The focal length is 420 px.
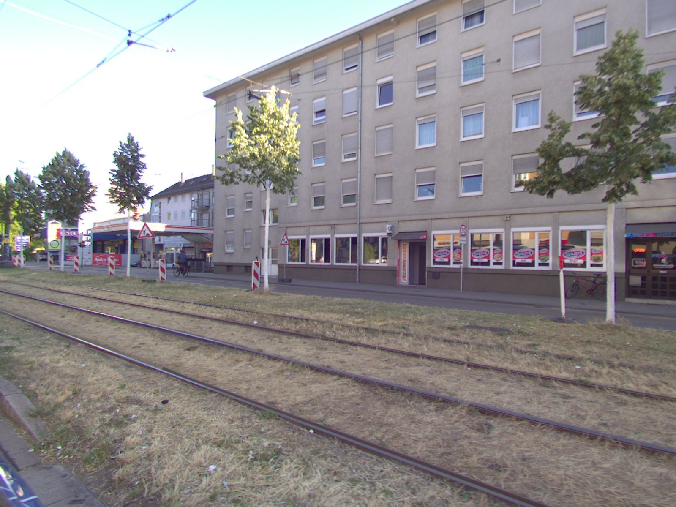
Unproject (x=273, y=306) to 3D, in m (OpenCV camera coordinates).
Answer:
(-1.76, 1.40, 11.50)

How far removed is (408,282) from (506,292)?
18.0ft

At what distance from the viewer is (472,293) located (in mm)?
18557

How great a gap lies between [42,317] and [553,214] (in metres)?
18.6

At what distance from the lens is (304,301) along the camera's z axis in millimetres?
12080

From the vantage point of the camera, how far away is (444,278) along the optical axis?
70.9 feet

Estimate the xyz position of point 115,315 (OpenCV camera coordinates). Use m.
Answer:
(-4.99, 1.36, 9.33)

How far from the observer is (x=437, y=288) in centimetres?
2070

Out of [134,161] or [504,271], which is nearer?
[504,271]

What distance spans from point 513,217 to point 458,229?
2672 mm

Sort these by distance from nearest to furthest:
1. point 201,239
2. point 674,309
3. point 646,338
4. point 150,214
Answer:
point 646,338
point 674,309
point 201,239
point 150,214

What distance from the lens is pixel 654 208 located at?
643 inches

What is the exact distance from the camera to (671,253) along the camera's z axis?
16225 millimetres

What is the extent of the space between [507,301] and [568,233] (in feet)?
27.5

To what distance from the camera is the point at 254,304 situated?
39.0 ft

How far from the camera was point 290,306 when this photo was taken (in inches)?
452

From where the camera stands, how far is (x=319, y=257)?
1246 inches

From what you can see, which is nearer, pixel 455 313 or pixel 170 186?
pixel 455 313

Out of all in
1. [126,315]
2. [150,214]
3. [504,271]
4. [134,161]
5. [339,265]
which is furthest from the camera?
[150,214]

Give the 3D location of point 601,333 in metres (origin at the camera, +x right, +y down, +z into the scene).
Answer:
(4.61, 1.36, 7.47)

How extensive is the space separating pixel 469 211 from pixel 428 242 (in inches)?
104

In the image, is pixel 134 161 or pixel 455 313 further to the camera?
pixel 134 161

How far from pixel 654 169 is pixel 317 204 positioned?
2127cm
